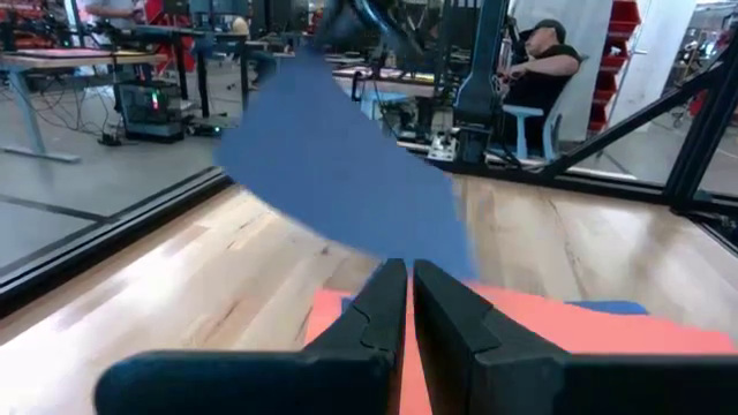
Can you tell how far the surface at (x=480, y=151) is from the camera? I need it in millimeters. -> ~723 mm.
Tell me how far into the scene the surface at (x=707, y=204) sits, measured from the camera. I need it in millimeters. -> ~648 mm.
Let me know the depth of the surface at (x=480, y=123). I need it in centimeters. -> ~67.2 cm.
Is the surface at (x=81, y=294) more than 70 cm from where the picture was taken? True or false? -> False.
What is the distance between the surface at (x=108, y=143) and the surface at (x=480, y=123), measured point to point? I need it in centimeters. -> ~397.3 cm.
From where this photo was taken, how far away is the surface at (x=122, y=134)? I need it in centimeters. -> ~369.1 cm.
